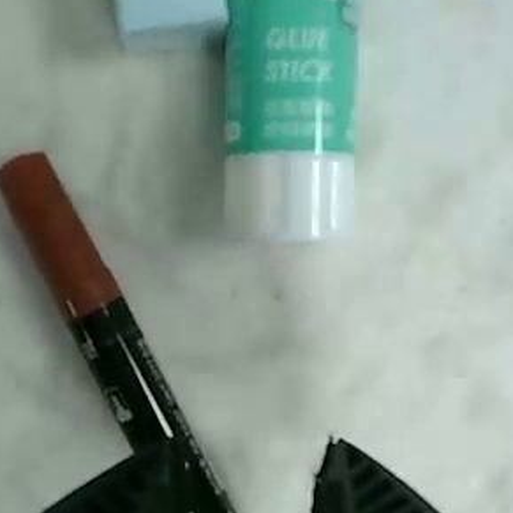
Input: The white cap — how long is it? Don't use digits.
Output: Two centimetres
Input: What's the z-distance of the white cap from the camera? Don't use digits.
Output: Twelve centimetres
